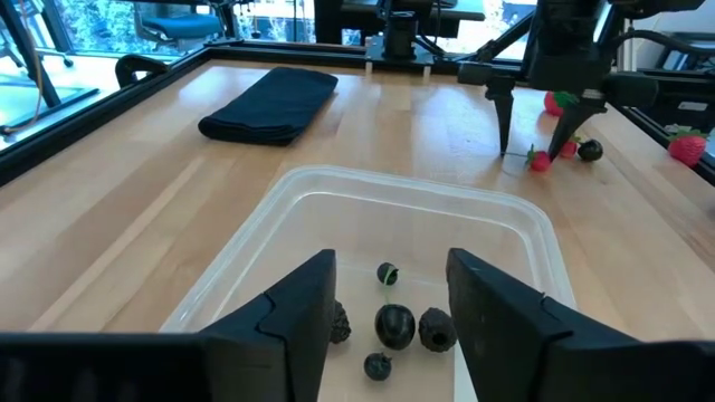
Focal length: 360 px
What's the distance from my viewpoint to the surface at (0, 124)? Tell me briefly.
Roughly 75.7 inches from the viewpoint.
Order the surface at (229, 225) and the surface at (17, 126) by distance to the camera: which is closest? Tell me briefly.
The surface at (229, 225) is closest.
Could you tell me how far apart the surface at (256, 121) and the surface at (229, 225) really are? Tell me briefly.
approx 6.7 inches
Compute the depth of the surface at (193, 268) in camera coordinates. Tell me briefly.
Roughly 10.3 inches from the viewpoint.
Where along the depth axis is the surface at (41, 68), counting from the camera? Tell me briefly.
The camera is 78.9 inches from the surface at (41, 68).
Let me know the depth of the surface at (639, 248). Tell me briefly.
Around 12.1 inches.
